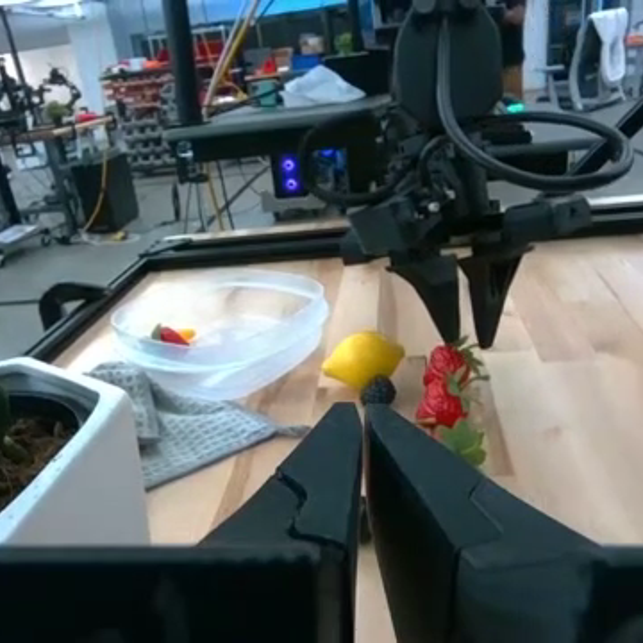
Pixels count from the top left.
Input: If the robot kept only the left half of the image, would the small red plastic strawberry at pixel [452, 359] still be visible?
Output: No
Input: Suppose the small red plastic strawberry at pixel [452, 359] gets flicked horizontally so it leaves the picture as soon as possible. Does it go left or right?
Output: Right
